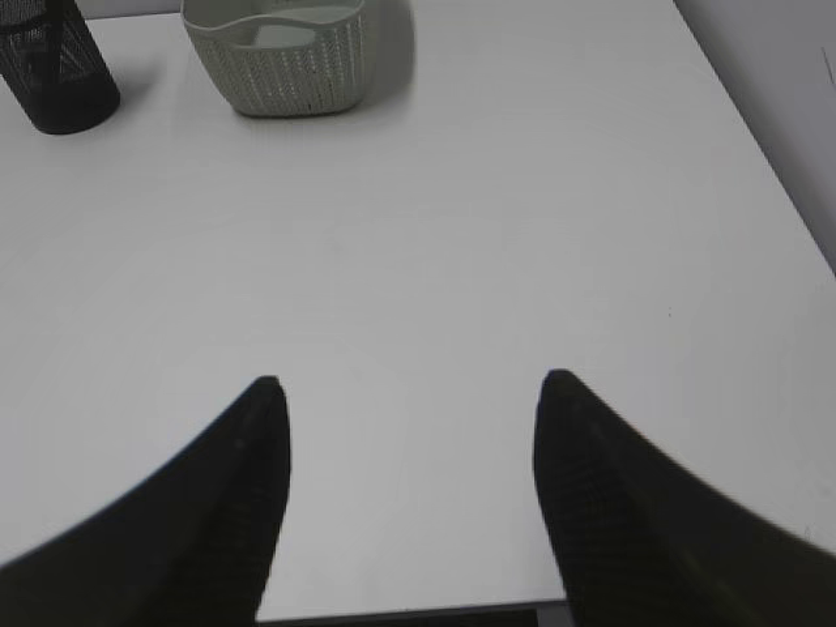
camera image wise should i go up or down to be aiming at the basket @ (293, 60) up
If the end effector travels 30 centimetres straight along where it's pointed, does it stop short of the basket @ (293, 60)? yes
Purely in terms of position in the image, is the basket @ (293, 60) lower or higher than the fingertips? higher
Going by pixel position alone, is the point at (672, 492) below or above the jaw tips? below
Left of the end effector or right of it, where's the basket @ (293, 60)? left
